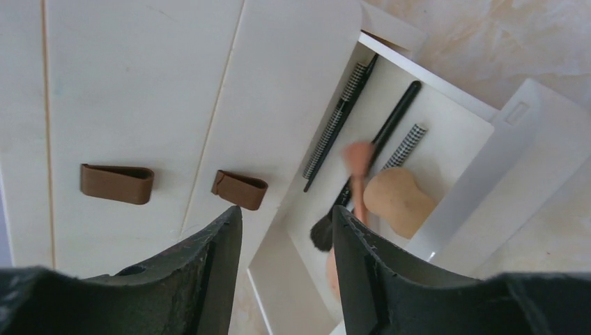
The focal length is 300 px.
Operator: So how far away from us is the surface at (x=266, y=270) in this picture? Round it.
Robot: The surface at (x=266, y=270) sits 31 centimetres from the camera.
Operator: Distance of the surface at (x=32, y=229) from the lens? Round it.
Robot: In camera coordinates, the surface at (x=32, y=229) has a depth of 17 centimetres.
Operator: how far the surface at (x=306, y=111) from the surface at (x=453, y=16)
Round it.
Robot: A straight line from the surface at (x=306, y=111) to the surface at (x=453, y=16) would be 13 centimetres long.
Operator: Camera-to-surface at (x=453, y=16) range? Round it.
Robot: From where the picture was taken, the surface at (x=453, y=16) is about 21 centimetres away.
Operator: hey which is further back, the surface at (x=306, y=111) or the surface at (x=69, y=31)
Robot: Checking the surface at (x=306, y=111) against the surface at (x=69, y=31), the farther from the camera turns out to be the surface at (x=306, y=111).
